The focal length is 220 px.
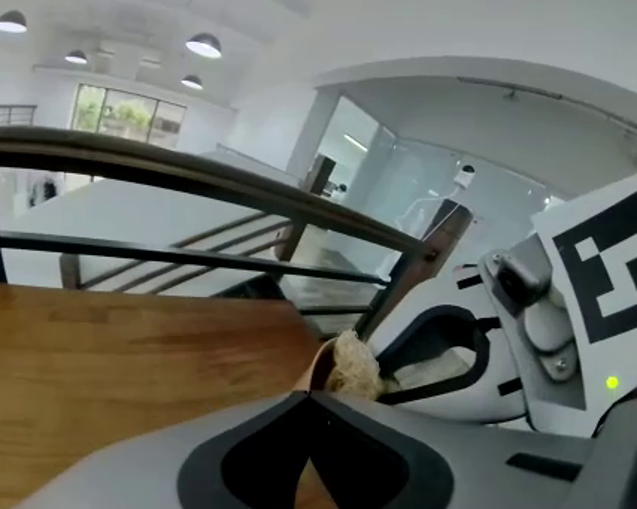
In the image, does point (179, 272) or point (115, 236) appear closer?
point (115, 236)

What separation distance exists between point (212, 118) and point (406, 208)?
504.8cm

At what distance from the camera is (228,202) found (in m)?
0.49

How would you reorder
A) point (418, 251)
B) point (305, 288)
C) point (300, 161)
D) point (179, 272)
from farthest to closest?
1. point (300, 161)
2. point (305, 288)
3. point (179, 272)
4. point (418, 251)

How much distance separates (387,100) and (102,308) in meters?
3.92

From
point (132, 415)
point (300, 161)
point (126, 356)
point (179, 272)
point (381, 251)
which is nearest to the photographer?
point (132, 415)

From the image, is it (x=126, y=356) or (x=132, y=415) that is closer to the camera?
(x=132, y=415)

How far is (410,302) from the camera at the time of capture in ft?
0.47

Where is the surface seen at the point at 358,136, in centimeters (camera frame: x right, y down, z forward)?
(68.6, -199.4, 361.4)

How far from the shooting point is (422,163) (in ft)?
11.09

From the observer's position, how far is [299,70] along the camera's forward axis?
2686mm

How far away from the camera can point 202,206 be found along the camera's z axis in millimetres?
1779

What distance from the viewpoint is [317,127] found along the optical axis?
2.95 metres

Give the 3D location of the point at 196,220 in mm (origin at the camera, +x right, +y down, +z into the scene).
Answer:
(-1049, -314, 1793)

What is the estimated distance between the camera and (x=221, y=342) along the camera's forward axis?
39.2 centimetres

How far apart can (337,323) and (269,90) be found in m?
4.11

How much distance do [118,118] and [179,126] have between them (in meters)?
1.53

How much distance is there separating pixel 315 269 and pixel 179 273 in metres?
1.77

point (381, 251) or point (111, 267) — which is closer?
point (111, 267)

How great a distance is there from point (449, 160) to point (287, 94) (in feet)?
8.75

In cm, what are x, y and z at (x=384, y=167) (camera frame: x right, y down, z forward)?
(118.2, -157.0, 392.7)

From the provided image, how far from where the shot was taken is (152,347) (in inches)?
12.06

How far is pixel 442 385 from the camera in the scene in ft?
0.35
